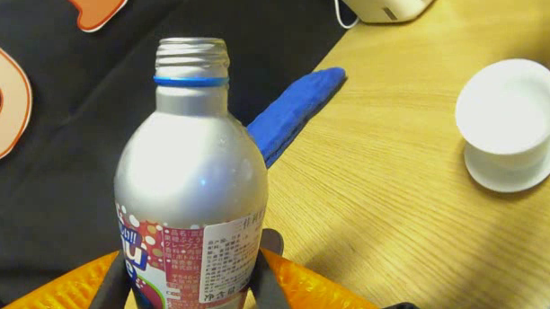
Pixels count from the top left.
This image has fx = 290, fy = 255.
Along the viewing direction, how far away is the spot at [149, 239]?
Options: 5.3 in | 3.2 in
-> 3.2 in
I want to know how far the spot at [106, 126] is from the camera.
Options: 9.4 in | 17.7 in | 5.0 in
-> 17.7 in
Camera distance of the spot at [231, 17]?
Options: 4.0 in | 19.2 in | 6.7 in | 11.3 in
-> 19.2 in
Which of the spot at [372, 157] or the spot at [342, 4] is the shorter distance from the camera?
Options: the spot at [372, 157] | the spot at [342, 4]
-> the spot at [372, 157]
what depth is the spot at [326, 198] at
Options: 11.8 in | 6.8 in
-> 11.8 in
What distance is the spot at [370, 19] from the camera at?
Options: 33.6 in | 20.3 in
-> 20.3 in
